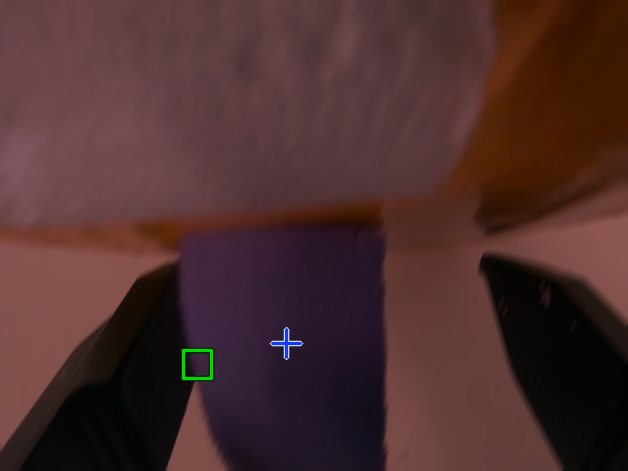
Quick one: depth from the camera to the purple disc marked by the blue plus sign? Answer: 60 millimeters.
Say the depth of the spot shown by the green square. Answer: 64 millimeters.
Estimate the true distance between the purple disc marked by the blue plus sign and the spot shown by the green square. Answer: 16 millimeters.
